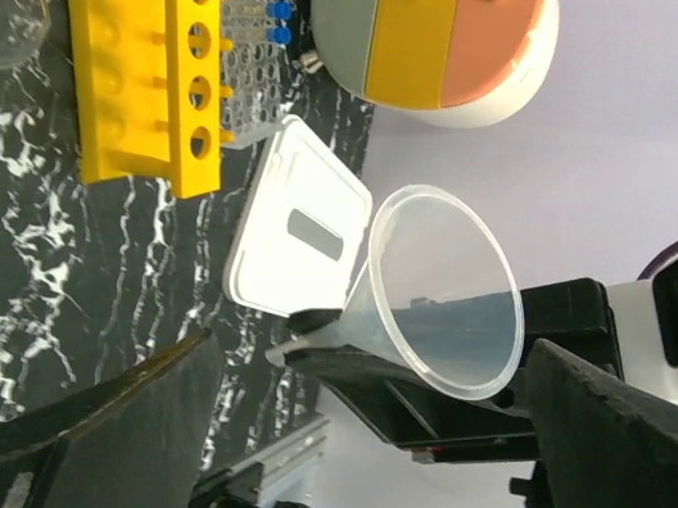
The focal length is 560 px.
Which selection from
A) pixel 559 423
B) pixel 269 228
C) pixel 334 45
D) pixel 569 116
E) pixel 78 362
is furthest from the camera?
pixel 569 116

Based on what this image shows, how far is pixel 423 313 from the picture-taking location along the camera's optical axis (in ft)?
0.606

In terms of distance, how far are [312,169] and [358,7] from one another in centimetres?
19.3

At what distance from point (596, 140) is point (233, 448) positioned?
2.012 feet

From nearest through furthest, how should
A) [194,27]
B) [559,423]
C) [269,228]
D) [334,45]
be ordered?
[559,423] < [194,27] < [334,45] < [269,228]

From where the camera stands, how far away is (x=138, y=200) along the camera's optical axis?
1.506 ft

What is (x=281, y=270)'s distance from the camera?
0.658 m

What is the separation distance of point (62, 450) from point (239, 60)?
457 millimetres

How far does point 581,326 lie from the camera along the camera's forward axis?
21.0 cm

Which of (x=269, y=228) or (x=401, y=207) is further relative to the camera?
(x=269, y=228)

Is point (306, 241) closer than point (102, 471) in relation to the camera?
No

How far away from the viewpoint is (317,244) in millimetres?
723

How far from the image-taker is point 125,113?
1.350 feet

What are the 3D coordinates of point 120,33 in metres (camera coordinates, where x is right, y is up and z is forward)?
(-0.149, 0.151, 0.394)

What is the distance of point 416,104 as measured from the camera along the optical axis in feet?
1.798

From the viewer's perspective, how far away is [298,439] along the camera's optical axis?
83.2 centimetres

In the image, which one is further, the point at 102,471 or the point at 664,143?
the point at 664,143

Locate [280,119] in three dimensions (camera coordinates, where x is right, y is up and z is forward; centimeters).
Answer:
(-6.1, 14.3, 60.3)

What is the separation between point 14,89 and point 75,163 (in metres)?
0.062

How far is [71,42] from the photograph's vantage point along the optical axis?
0.380m

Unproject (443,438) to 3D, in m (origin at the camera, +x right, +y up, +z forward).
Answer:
(0.044, -0.078, 0.229)

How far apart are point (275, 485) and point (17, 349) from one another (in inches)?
19.63

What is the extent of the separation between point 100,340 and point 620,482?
0.443 m
